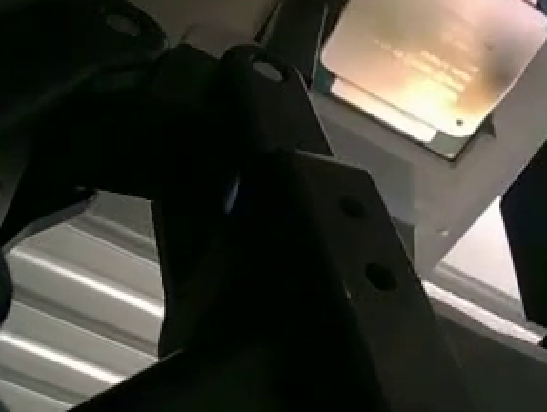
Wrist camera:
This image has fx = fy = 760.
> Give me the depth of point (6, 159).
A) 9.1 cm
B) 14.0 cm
A
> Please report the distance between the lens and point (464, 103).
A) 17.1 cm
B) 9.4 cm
A
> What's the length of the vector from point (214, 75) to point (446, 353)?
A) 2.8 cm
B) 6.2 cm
B
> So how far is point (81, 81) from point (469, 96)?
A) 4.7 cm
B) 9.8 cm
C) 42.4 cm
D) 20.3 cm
B
